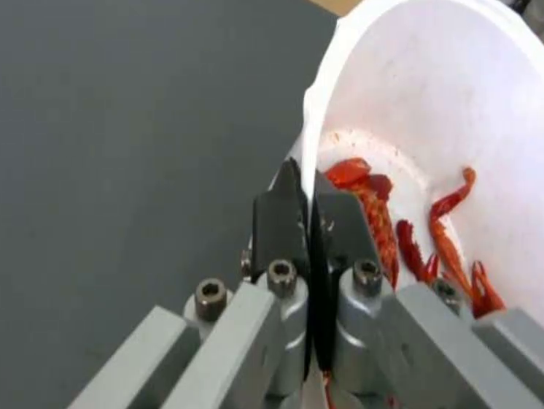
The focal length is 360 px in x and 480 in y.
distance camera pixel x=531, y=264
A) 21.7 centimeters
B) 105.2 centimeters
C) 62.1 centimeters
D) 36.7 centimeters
A)
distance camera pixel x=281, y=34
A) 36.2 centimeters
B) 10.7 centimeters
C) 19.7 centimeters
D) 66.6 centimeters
A)
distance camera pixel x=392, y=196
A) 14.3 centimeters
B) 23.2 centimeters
B)
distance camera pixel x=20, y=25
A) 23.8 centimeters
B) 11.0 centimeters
A)
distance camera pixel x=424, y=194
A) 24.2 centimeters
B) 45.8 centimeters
A)
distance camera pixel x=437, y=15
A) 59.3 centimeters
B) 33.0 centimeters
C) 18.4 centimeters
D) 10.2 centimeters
C)
